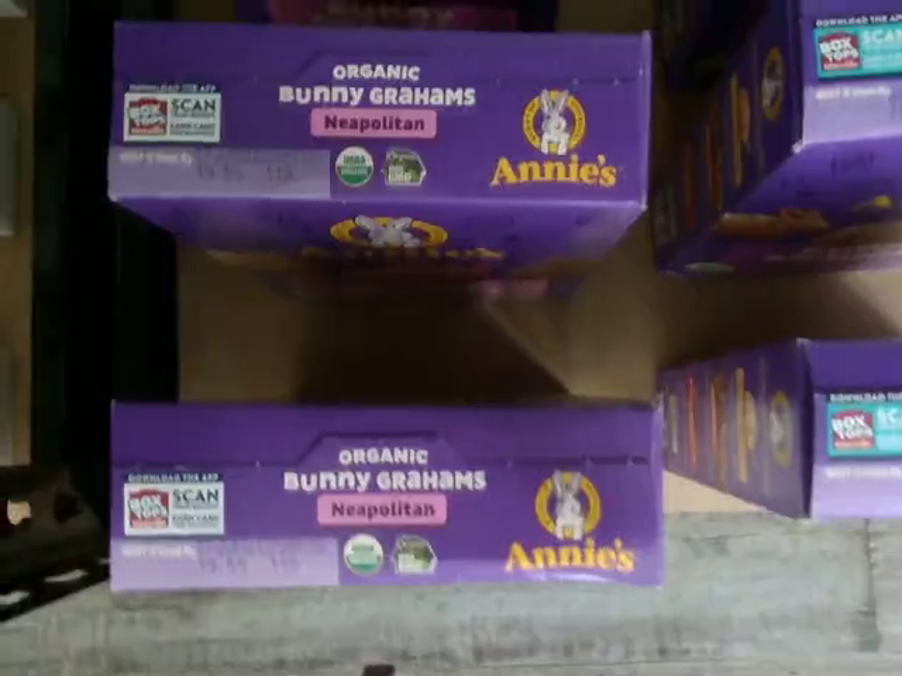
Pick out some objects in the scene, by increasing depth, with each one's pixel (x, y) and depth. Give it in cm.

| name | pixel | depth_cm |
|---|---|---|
| purple cracker box | [214, 496] | 21.0 |
| purple cracker box | [801, 427] | 21.0 |
| purple cracker box | [362, 158] | 21.6 |
| purple cracker box | [794, 161] | 22.8 |

